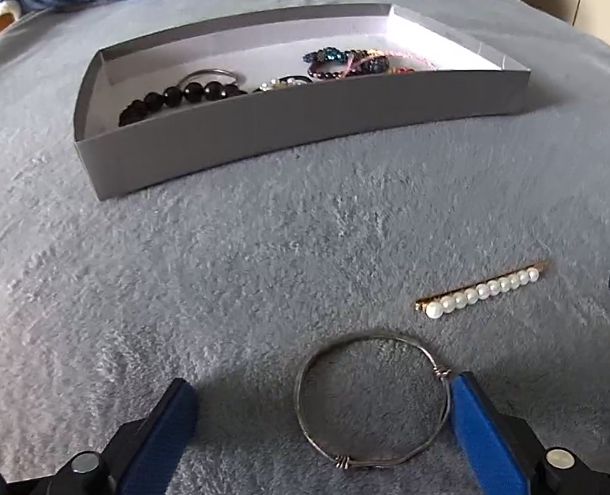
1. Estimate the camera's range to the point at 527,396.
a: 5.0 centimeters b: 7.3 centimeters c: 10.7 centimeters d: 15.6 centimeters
c
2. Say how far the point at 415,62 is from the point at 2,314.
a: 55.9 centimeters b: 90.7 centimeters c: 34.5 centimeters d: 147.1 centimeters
c
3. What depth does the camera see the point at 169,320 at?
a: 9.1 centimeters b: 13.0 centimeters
b
